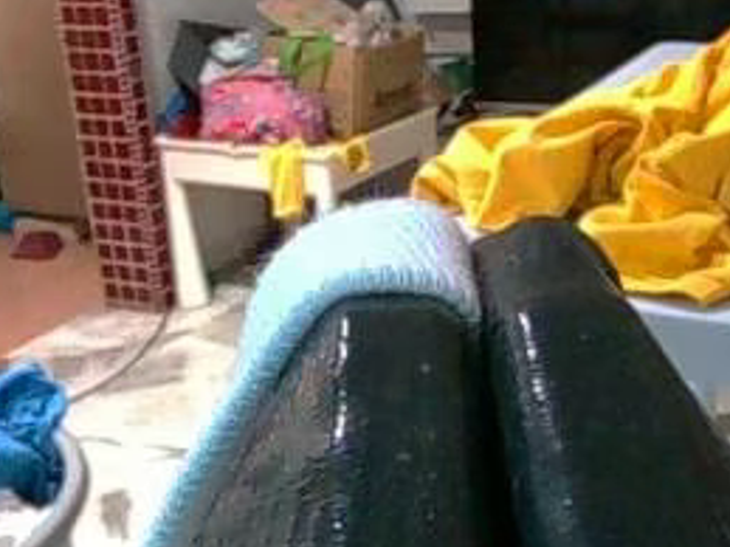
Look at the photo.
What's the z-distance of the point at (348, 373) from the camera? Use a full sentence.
The distance between the lens and the point at (348, 373) is 71mm.
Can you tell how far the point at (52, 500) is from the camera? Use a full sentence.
The camera is separated from the point at (52, 500) by 885mm.
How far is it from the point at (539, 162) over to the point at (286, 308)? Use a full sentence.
The estimated distance from the point at (286, 308) to the point at (539, 162) is 742mm.
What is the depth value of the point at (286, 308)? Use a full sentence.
Measured from the camera, the point at (286, 308) is 79mm away.
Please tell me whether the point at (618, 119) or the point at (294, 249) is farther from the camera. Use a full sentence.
Of the pair the point at (618, 119) and the point at (294, 249), the one farther out is the point at (618, 119).
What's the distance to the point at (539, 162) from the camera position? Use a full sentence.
The z-distance from the camera to the point at (539, 162) is 804mm.
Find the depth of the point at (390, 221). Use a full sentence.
The distance from the camera to the point at (390, 221) is 83mm.
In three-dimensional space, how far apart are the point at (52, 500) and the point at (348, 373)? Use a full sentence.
The point at (52, 500) and the point at (348, 373) sit about 864mm from each other.
